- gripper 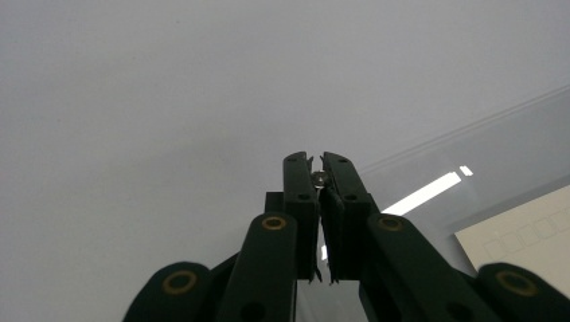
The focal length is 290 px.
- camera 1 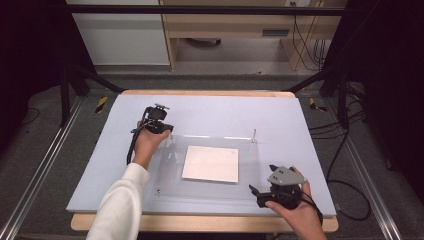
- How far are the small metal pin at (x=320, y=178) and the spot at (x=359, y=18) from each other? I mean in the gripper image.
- approx. 14.6 centimetres
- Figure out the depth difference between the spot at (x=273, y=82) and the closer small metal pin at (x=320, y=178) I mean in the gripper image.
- approx. 7.9 centimetres
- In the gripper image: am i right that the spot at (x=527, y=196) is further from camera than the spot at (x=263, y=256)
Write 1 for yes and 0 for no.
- 1
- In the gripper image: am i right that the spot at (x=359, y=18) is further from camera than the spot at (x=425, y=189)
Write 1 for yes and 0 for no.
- 1
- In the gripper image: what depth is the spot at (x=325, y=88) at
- approx. 17.6 centimetres
